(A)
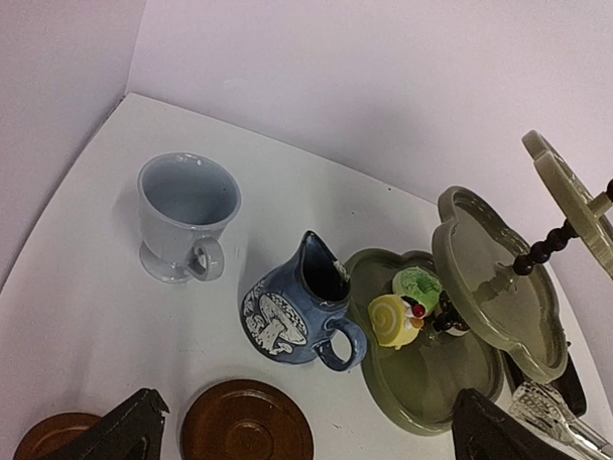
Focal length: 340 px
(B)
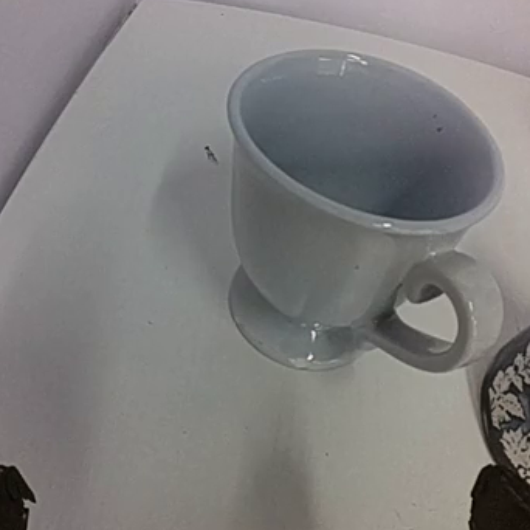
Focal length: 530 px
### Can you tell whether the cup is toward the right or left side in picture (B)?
right

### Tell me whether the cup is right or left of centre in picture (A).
left

